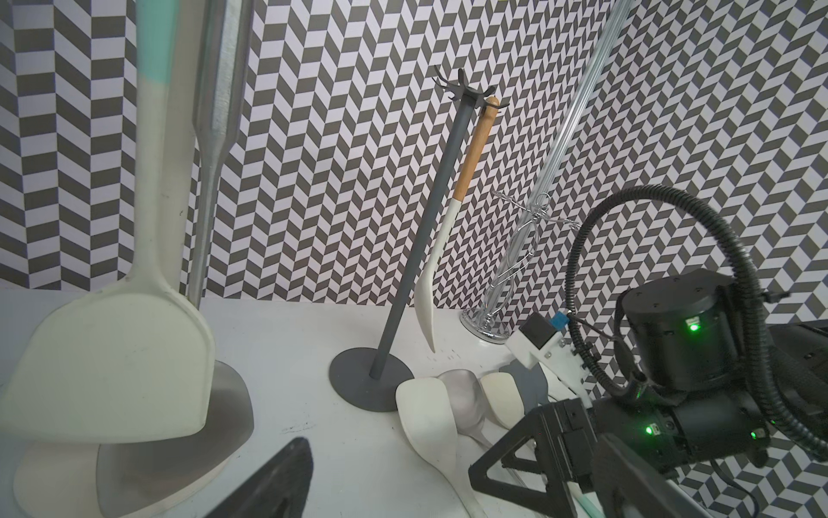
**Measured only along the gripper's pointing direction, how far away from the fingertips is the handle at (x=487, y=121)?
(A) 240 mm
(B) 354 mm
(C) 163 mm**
B

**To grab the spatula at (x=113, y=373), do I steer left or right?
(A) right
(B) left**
B

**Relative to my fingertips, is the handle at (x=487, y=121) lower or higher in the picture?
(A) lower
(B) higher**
B

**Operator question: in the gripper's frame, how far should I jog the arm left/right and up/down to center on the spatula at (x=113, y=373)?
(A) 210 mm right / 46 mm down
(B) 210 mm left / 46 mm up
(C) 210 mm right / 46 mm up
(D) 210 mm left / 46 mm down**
D

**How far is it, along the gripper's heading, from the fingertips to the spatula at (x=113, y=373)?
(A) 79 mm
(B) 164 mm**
A

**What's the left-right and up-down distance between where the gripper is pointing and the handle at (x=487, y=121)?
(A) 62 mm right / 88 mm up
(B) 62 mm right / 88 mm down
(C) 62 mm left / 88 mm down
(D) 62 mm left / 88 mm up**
A

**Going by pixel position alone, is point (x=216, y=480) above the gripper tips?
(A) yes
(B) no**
B

